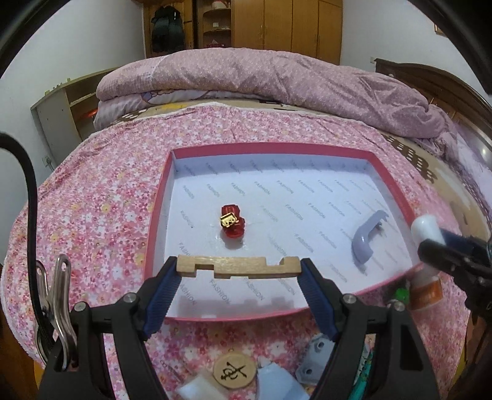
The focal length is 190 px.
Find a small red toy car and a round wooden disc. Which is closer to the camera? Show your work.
Small red toy car: at (233, 224), depth ≈ 16.0 cm
Round wooden disc: at (234, 370), depth ≈ 9.6 cm
Comparison: 9.6 < 16.0
Closer: round wooden disc
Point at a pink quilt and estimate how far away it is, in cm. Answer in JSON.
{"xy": [96, 202], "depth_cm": 18.4}
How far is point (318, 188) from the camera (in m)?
0.21
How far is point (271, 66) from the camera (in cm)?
51.8
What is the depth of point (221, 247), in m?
0.16
